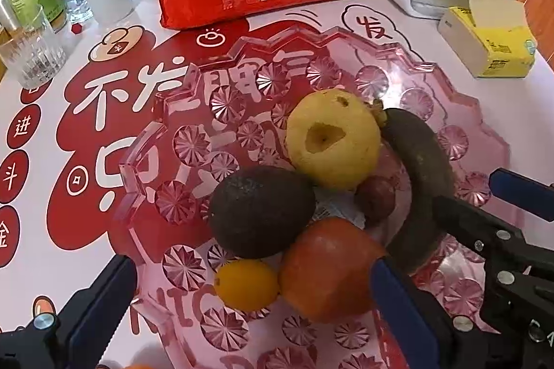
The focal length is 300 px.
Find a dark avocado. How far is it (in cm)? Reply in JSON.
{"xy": [261, 207], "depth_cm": 16.6}
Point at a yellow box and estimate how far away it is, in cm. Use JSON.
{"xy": [490, 36], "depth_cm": 26.1}
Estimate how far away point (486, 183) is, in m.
0.178
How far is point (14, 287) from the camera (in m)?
0.200
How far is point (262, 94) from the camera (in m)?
0.233
